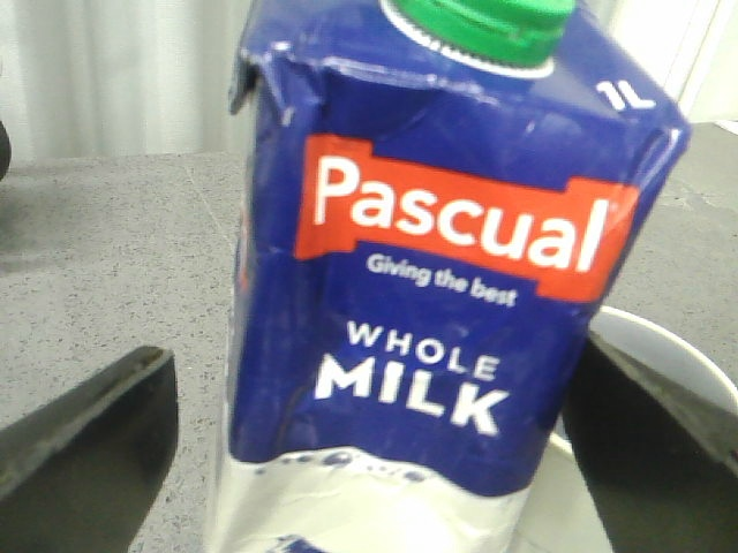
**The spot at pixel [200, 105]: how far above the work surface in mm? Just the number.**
38

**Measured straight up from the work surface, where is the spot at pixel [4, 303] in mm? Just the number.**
0

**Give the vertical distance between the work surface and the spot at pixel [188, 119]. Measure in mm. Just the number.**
24

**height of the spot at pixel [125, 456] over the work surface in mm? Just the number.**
141

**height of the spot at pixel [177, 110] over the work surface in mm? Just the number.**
32

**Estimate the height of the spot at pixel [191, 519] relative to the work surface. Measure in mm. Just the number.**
0

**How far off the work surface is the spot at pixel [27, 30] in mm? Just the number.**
100

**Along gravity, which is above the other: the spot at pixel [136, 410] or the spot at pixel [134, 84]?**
spot at pixel [136, 410]

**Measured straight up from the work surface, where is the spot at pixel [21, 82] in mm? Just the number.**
61

